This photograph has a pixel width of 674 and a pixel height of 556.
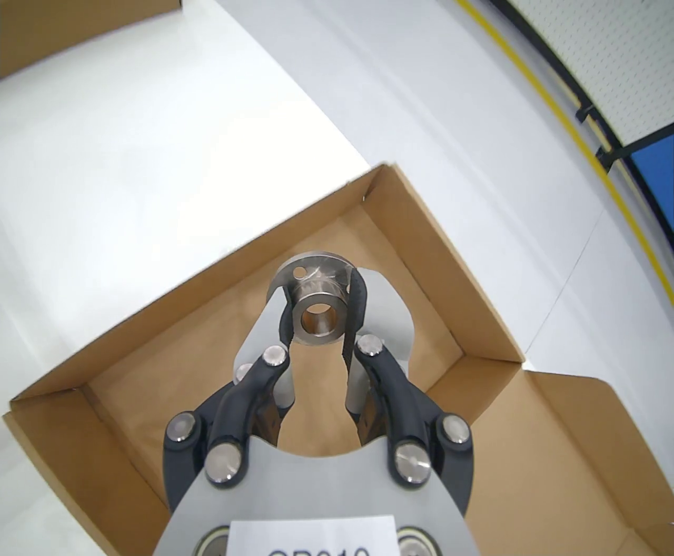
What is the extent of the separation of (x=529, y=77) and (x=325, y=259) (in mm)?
1622

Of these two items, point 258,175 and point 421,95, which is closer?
point 258,175

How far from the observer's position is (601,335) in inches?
34.85

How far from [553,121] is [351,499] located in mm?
1601

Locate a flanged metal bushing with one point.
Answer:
(317, 317)

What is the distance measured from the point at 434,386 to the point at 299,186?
0.221 meters

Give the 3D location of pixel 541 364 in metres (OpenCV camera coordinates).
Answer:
(0.710, 0.304, 0.812)

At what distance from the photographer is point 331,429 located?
0.207m

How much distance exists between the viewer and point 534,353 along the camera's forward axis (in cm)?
81.5

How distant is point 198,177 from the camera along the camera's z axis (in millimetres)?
222

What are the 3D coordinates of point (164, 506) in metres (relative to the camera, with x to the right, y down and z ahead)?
(-0.126, 0.178, 0.182)

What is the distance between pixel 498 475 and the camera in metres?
0.163

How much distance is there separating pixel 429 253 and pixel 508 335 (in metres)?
0.088

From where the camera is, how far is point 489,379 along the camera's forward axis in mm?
195

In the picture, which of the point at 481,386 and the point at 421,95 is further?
the point at 421,95

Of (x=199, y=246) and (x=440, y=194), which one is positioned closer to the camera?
(x=199, y=246)

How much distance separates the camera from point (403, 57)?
0.943 m

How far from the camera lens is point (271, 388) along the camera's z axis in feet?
0.260
